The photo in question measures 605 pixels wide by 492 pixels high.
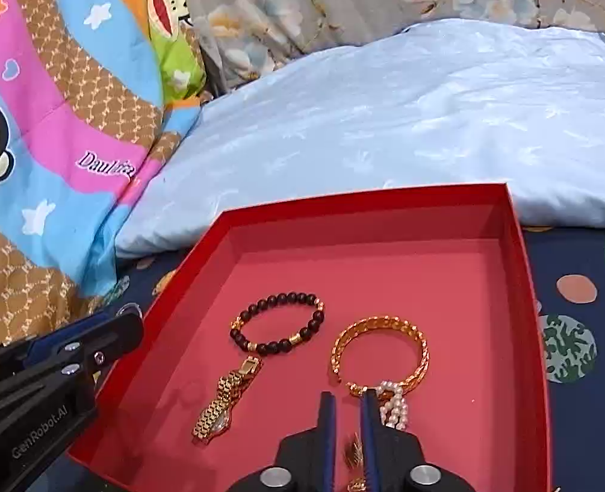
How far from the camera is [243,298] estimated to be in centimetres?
29.8

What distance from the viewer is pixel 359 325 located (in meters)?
0.228

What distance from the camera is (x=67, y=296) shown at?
14.18 inches

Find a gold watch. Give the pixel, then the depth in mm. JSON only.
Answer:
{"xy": [224, 406], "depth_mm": 209}

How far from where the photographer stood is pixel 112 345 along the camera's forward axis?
14.2 cm

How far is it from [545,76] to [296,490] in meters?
0.701

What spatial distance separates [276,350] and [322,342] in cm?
3.1

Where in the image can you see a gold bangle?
[381,350]

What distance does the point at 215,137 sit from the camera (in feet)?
1.980

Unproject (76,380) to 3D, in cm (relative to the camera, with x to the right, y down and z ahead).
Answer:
(-7.3, 3.8, 9.6)

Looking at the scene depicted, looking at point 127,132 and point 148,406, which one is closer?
point 148,406

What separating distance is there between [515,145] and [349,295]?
0.730ft

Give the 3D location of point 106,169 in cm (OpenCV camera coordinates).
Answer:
(-30.3, -12.9, 51.6)

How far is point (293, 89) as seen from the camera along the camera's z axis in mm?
751

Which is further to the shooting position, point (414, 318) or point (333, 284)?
point (333, 284)

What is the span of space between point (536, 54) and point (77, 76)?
910mm

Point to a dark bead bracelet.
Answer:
(278,323)

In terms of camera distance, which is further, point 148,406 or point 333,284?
point 333,284

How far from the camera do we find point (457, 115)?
0.398 m

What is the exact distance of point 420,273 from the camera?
25.6 centimetres

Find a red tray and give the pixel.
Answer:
(508, 217)
